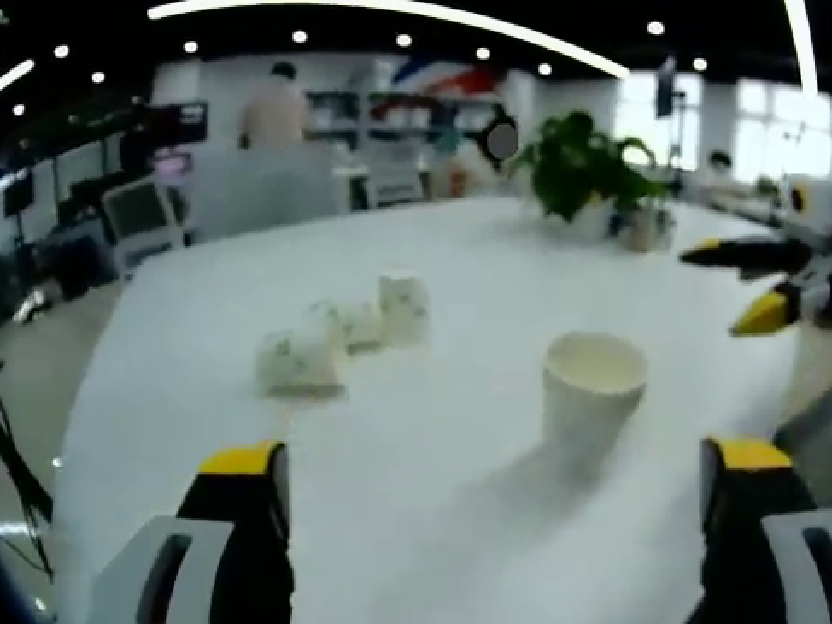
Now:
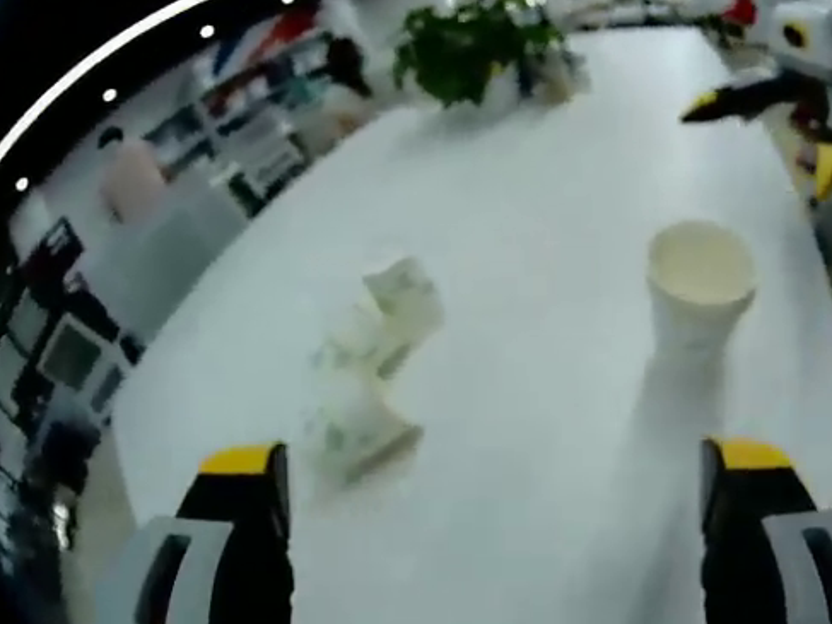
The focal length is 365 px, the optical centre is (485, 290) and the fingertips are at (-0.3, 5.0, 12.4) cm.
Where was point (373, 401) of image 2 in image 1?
[326, 352]
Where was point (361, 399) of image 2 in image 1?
[319, 338]
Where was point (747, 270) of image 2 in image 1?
[638, 373]
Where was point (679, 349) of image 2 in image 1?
[559, 434]
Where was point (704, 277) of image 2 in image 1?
[598, 375]
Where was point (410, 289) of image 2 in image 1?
[405, 305]
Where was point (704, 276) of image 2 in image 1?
[598, 375]
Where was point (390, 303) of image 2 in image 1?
[387, 306]
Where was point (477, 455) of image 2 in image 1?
[366, 430]
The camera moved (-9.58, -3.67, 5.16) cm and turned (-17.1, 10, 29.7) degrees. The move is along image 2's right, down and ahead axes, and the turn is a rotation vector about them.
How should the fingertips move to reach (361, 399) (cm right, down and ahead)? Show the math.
In image 1: (319, 338)
Lens distortion: small
Corrected for the turn = (319, 338) rotated by (17.1, -10, -29.7) degrees = (266, 331)
Parallax in x = 266 - 361 = -95 px
Pixels from centre = 266 - 485 = -219 px
Depth = (focal length * move right - pixels from centre * move ahead) / parallax = (365 * (-9.58) - (-219) * 5.16) / (-95) = (-3496.7 - (-1130.04)) / (-95) = -2366.66 / (-95) = 24.9 cm
Right of the camera ≈ -9.2 cm
Down from the camera ≈ 8.0 cm
Offset = (right, down, depth) - fingertips = (-9.2, 8.0, 24.9) - (-0.3, 5.0, 12.4) = (-8.9, 3.0, 12.5) cm
If I closed now, would that point be between the fingertips? no
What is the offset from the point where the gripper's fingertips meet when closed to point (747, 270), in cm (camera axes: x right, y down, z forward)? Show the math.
In image 1: (638, 373)
Lens distortion: too large to triangulate
Estimated depth ≈ 17.8 cm
Right of the camera ≈ 15.8 cm
Down from the camera ≈ -1.2 cm
Offset = (right, down, depth) - fingertips = (15.8, -1.2, 17.8) - (-0.3, 5.0, 12.4) = (16.1, -6.2, 5.4) cm
If I closed now, would that point be between the fingertips? no
